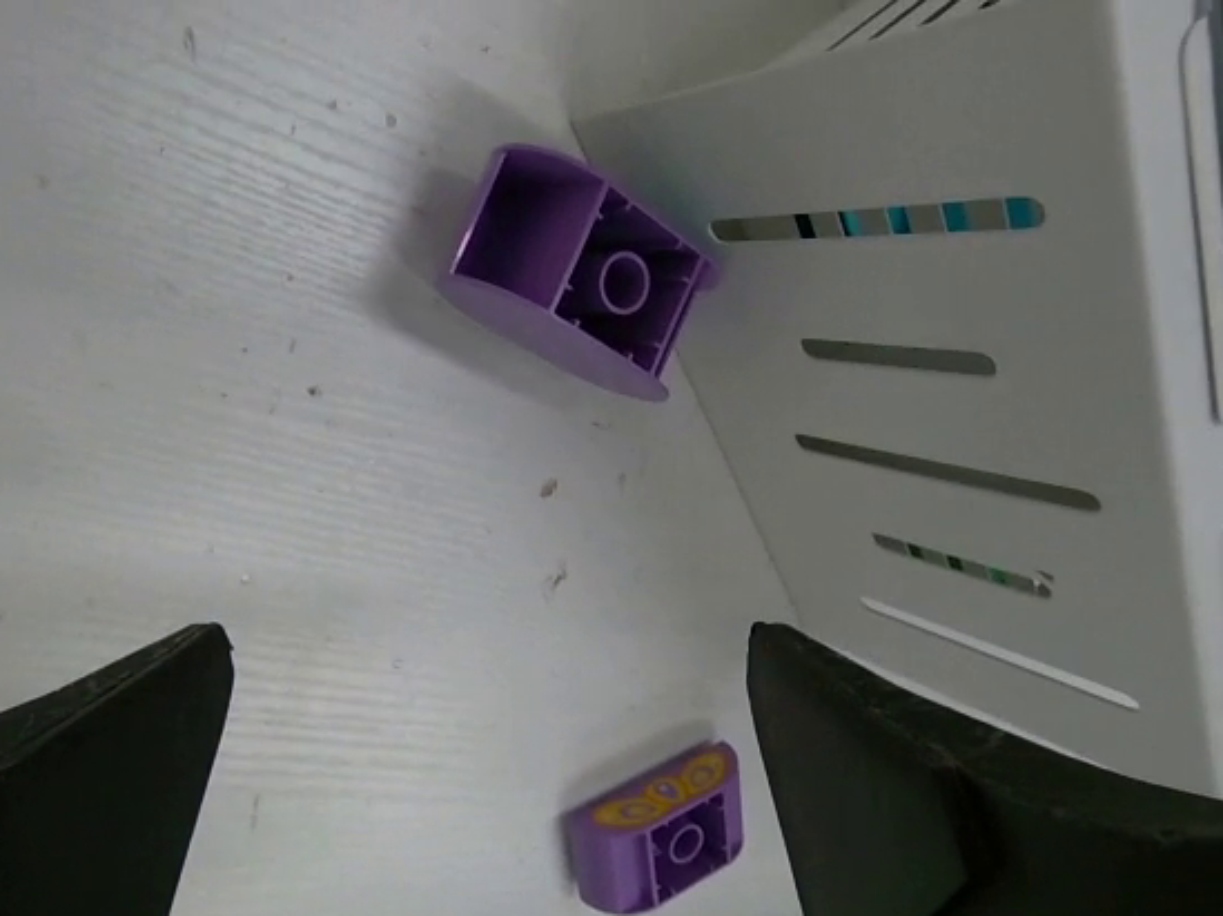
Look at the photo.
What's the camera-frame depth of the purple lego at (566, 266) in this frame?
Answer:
The purple lego at (566, 266) sits about 0.178 m away.
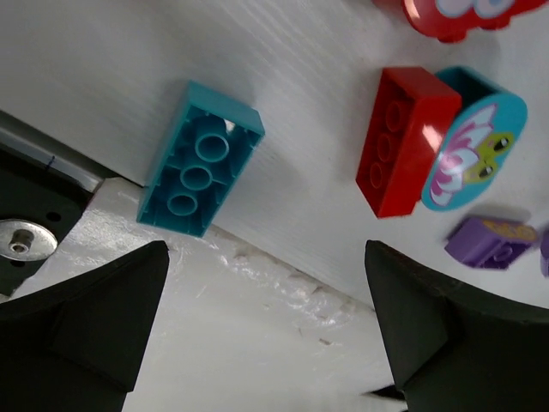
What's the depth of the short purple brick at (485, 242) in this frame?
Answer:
The short purple brick at (485, 242) sits about 0.224 m away.
